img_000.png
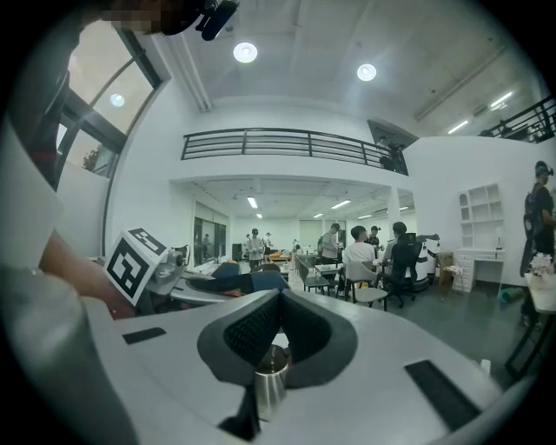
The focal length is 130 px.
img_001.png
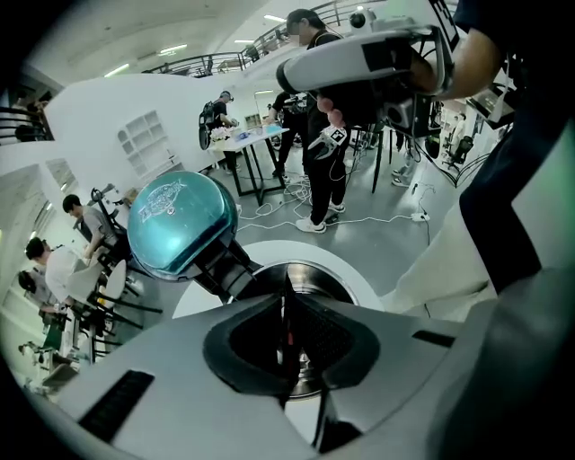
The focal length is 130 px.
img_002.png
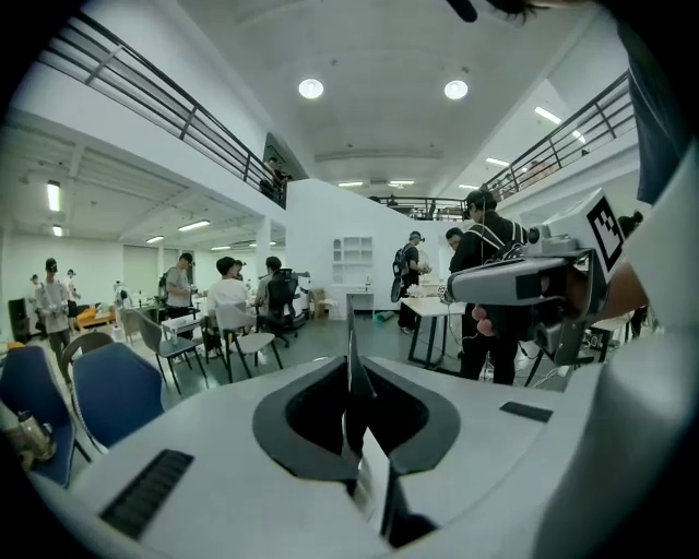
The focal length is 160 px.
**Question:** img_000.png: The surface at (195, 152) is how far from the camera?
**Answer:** 2.89 m

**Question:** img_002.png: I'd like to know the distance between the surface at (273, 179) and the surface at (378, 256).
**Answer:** 3.86 m

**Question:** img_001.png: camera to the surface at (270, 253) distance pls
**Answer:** 0.41 m

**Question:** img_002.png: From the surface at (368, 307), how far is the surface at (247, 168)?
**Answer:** 4.58 m

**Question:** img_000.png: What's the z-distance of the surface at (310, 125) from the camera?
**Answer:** 3.36 m

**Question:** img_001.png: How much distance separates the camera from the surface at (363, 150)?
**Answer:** 2.46 m

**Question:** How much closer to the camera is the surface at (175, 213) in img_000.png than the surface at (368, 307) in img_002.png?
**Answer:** 1.48 m

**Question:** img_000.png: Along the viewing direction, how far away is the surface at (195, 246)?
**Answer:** 4.20 m

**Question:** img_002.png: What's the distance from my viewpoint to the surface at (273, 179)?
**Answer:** 4.28 m

